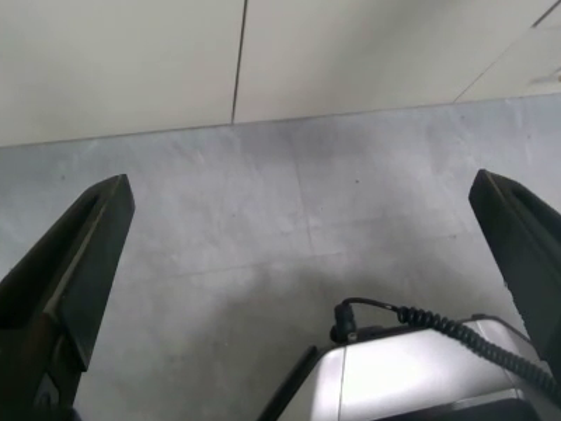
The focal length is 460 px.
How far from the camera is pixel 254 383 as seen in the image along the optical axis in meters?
0.727

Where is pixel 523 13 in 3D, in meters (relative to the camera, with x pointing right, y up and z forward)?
(0.319, 0.259, 0.595)

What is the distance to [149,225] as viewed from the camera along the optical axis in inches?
30.15

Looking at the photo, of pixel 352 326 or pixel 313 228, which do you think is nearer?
pixel 352 326

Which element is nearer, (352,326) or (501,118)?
(352,326)

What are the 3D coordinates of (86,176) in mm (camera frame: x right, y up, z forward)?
(-334, 59, 766)

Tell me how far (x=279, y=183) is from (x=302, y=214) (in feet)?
0.226

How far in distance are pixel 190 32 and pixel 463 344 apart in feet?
1.569

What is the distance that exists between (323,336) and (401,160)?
0.364m

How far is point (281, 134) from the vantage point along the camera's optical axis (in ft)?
2.777

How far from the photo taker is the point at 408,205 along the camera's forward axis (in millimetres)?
858

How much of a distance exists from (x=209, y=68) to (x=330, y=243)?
15.22 inches

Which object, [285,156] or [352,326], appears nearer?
[352,326]

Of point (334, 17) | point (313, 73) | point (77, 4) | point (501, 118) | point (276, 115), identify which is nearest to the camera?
point (77, 4)

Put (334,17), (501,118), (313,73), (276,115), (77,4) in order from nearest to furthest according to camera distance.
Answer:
(77,4) → (334,17) → (313,73) → (276,115) → (501,118)

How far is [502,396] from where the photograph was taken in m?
0.543

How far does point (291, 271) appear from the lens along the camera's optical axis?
2.583 ft

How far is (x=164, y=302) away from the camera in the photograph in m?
0.737

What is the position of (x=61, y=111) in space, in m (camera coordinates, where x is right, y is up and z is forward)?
(-0.289, 0.130, 0.584)

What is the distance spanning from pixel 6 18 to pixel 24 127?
0.694 ft

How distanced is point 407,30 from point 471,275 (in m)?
0.475

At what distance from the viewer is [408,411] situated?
0.522 metres

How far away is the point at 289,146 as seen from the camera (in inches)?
33.17
